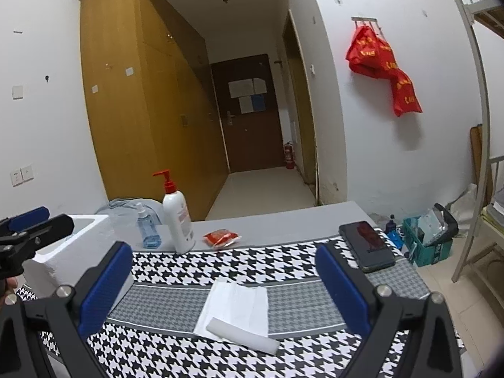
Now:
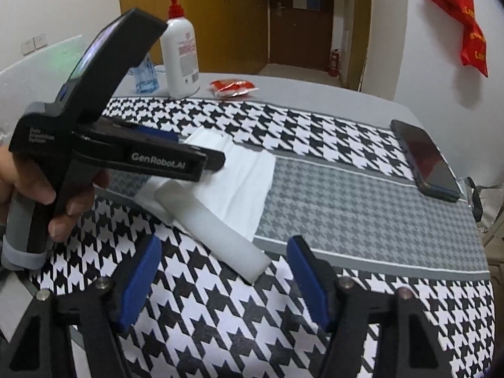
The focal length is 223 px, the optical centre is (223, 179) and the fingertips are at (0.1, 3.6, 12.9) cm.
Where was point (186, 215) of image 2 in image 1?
[228, 334]
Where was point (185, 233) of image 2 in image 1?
[231, 343]
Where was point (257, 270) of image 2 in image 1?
[275, 349]
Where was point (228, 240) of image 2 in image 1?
[255, 339]
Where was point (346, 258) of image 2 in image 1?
[319, 329]
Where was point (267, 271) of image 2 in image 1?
[280, 347]
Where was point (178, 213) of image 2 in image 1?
[224, 334]
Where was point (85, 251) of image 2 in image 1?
[172, 367]
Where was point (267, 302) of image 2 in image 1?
[285, 360]
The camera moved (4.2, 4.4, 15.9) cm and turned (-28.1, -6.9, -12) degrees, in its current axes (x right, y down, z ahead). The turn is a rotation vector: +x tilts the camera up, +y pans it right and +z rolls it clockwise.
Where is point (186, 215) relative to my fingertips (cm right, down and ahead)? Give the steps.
Match in image 1: (228, 334)
Lens distortion: too large to triangulate
Depth by eye ≈ 16.7 cm
Right of the camera = (x − centre x) × depth ÷ focal length = (186 − 223) × 16.7 ÷ 223 = -2.8 cm
Down from the camera = (y − centre y) × depth ÷ focal length = (215 − 179) × 16.7 ÷ 223 = 2.7 cm
From the fingertips = (right, down, depth) − fingertips = (-2.8, 2.7, 16.7) − (0.1, 3.6, 12.9) = (-2.9, -0.9, 3.8) cm
Between the fingers? no
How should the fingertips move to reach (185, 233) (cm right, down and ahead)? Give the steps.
Match in image 1: (231, 343)
Lens distortion: too large to triangulate
Depth by eye ≈ 16.8 cm
Right of the camera ≈ -3.0 cm
Down from the camera ≈ 4.2 cm
From the fingertips = (right, down, depth) − fingertips = (-3.0, 4.2, 16.8) − (0.1, 3.6, 12.9) = (-3.1, 0.6, 3.9) cm
Between the fingers? no
